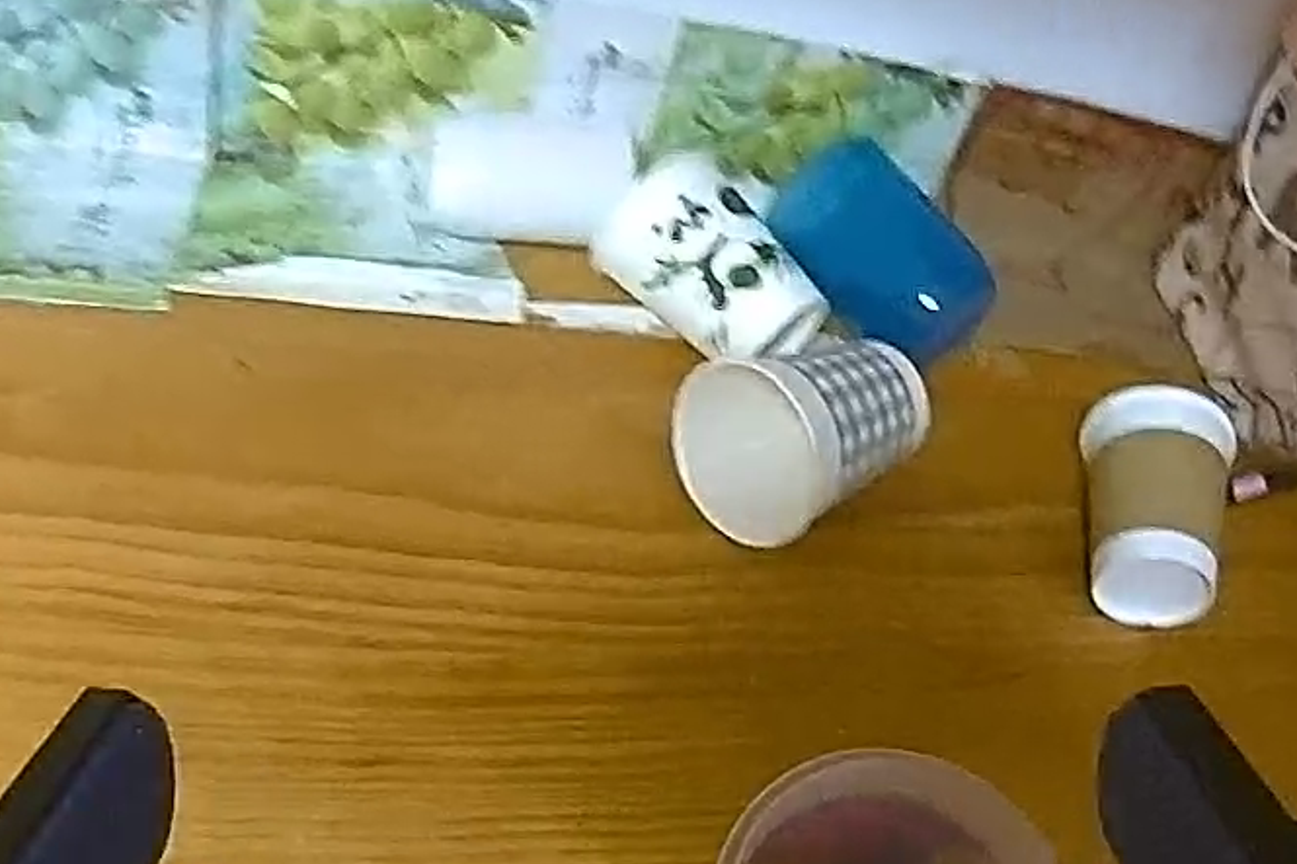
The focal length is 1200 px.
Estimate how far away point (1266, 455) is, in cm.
56.3
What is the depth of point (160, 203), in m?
0.51
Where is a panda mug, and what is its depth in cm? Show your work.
Location: (710, 256)
Edge pixels: (666, 328), (762, 216)
Size in pixels = sqrt((762 - 666)^2 + (328 - 216)^2) = 148 px
True size: about 6.2 cm
Depth = focal length * true size / size in pixels = 1200 * 6.2 / 148 = 50.3 cm
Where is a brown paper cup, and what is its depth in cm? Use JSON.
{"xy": [1153, 500], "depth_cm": 45.0}
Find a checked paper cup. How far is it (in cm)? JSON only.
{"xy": [798, 422], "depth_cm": 41.9}
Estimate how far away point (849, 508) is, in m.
0.48
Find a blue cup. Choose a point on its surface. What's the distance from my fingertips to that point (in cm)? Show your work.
Where the fingertips would meet: at (621, 682), depth: about 13.1 cm
Blue cup: at (886, 246), depth: about 52.7 cm
Forward = object depth - fingertip depth = 52.7 - 13.1 = 39.6 cm
Right of the fingertips: about 11.8 cm
Down from the fingertips: about -9.0 cm
Total distance = sqrt(forward^2 + right^2 + down^2) = sqrt(39.6^2 + 11.8^2 + (-9.0)^2) = 42.3 cm
